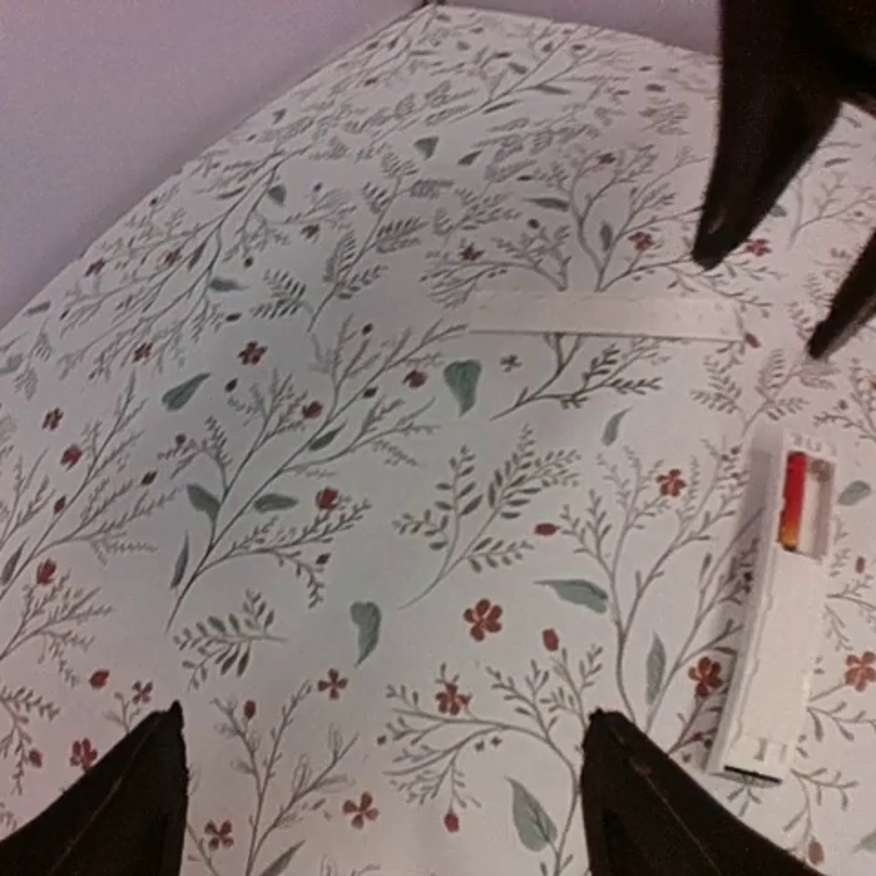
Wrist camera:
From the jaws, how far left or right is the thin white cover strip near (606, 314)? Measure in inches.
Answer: 4.7 in to the right
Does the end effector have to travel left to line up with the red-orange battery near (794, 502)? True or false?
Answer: false
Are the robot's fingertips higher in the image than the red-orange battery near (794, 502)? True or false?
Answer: false
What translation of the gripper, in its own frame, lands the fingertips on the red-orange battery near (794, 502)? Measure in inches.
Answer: 6.7 in to the right, 1.4 in down and 4.9 in forward
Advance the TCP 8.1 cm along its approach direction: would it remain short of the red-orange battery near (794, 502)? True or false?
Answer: true
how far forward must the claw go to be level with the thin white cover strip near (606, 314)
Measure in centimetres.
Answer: 24.9 cm
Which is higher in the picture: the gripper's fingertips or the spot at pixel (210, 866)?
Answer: the gripper's fingertips
